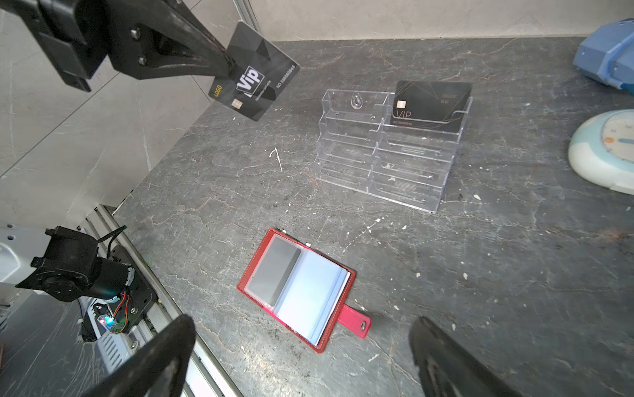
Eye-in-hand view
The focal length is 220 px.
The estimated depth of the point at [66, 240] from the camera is 346 millimetres.
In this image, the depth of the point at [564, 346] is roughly 213 millimetres.
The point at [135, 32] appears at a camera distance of 158 millimetres.
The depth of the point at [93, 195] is 617 millimetres.
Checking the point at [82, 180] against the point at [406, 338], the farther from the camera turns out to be the point at [82, 180].
